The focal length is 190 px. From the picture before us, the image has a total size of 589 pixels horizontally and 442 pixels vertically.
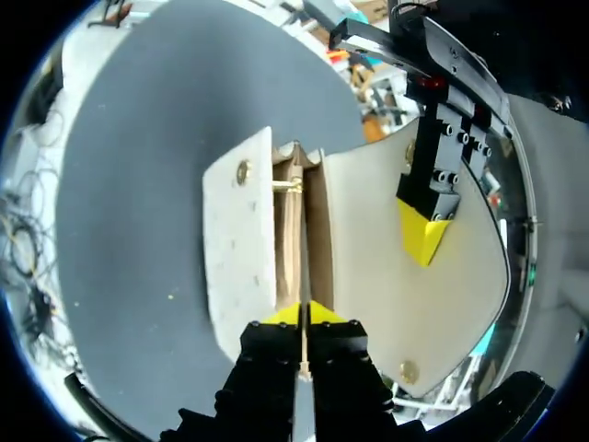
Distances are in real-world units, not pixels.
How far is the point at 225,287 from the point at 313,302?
0.090m

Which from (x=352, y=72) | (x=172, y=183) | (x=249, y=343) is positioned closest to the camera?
(x=249, y=343)

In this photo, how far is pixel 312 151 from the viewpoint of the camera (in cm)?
38.0

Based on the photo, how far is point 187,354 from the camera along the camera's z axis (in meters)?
0.174

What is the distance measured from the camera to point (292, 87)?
340 mm

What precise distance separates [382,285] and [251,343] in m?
0.104

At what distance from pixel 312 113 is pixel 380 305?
411 millimetres

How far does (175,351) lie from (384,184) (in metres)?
0.280

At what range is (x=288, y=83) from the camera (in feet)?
1.091

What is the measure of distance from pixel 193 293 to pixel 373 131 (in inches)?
83.70

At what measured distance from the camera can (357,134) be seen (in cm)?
56.9

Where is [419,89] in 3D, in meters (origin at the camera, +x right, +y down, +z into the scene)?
(0.053, -0.064, 0.061)

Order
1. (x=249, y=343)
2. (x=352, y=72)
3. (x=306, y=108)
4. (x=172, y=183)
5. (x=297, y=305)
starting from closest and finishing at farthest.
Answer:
1. (x=249, y=343)
2. (x=297, y=305)
3. (x=172, y=183)
4. (x=306, y=108)
5. (x=352, y=72)

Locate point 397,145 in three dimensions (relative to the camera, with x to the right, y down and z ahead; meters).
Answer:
(0.059, -0.053, 0.106)

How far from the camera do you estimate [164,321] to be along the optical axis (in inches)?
6.39

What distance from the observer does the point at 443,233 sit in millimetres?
86

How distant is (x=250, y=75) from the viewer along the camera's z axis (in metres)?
0.259

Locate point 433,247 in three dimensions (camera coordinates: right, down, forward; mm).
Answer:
(70, 10, 90)

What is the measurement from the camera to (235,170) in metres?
0.142

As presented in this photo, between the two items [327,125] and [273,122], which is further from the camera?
[327,125]

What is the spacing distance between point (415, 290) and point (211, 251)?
17.9 centimetres

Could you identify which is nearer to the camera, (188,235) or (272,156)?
(272,156)

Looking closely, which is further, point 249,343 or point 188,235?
point 188,235
